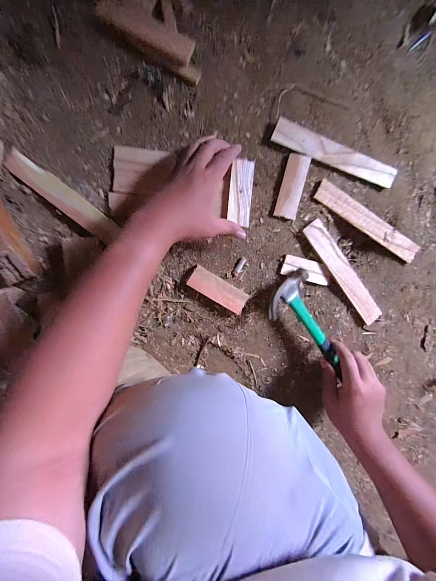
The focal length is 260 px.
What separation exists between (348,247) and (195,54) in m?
0.396

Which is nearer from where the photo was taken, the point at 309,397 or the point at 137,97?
the point at 137,97

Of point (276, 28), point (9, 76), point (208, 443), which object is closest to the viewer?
point (208, 443)

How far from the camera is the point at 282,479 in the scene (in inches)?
9.61

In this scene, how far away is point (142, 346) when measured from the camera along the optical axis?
434 mm

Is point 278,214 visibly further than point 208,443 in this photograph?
Yes

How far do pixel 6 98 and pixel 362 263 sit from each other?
613mm

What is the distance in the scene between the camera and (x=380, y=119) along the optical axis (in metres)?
0.426

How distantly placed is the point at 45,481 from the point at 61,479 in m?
0.011

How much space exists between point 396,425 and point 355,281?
0.319m

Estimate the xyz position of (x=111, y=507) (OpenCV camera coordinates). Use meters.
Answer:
(-0.088, 0.179, 0.213)

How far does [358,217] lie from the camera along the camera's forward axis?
0.440m

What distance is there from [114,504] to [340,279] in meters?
0.433

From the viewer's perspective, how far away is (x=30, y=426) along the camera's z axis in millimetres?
205

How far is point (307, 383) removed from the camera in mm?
486

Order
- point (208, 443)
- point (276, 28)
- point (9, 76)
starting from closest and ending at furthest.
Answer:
point (208, 443) → point (9, 76) → point (276, 28)

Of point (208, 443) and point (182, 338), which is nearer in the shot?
point (208, 443)

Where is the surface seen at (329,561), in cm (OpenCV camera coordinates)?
(9.6, 23.4, 22.3)

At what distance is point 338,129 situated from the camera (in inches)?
16.67

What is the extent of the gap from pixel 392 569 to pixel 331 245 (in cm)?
38.8

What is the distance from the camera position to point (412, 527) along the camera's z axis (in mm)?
344

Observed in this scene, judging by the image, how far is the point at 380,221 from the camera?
0.442 meters

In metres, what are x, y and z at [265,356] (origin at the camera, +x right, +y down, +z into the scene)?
(0.087, 0.119, 0.470)
